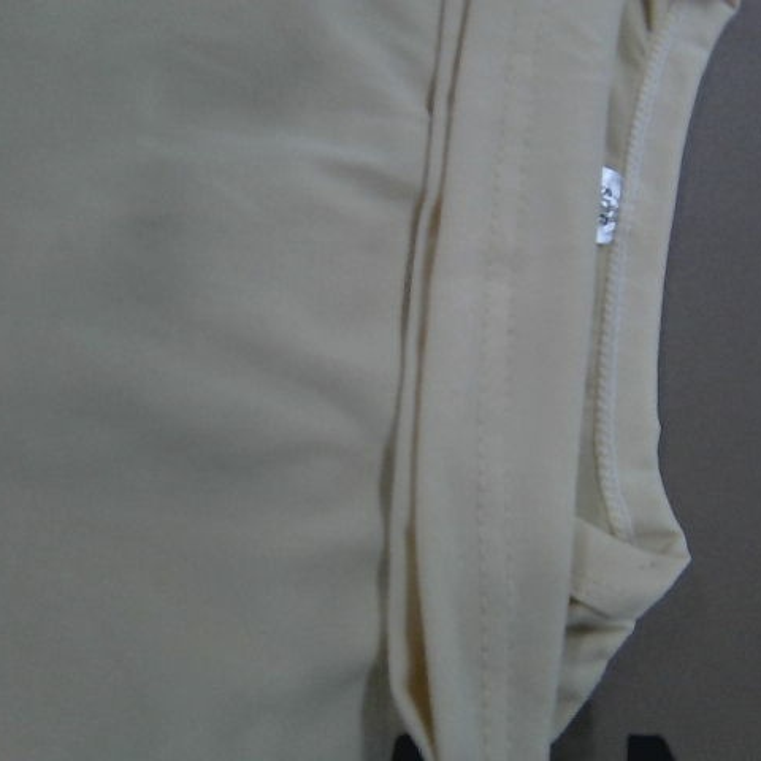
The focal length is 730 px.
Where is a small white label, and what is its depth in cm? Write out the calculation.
Pixel: (609, 178)
Opposite edges: (606, 244), (612, 169)
Size in pixels = sqrt((612 - 606)^2 + (244 - 169)^2) = 75 px
Physical size: about 2.0 cm
Depth = focal length * physical size / size in pixels = 730 * 2.0 / 75 = 19.5 cm
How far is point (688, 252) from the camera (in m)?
0.20
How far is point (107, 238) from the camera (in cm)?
15.0
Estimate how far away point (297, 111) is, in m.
0.17
